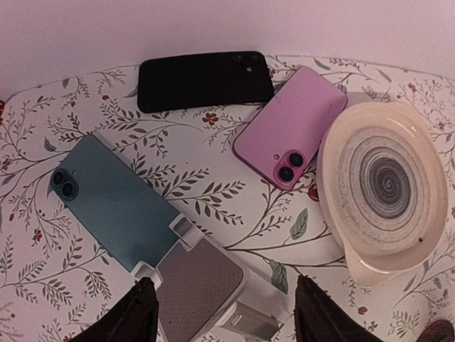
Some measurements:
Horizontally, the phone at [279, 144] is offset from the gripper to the right.
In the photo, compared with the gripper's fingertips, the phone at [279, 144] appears higher.
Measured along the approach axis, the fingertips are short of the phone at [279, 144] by 0.15 m.
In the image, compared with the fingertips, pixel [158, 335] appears lower.
